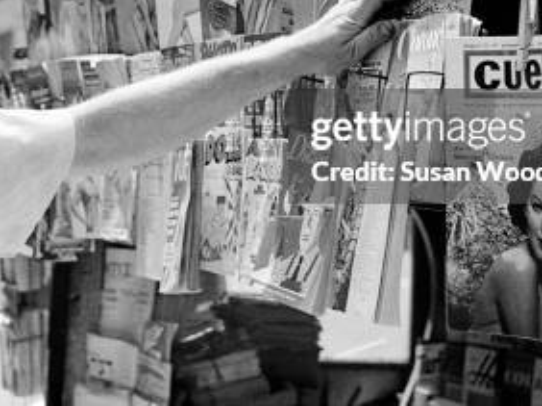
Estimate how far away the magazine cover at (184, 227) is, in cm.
318.9
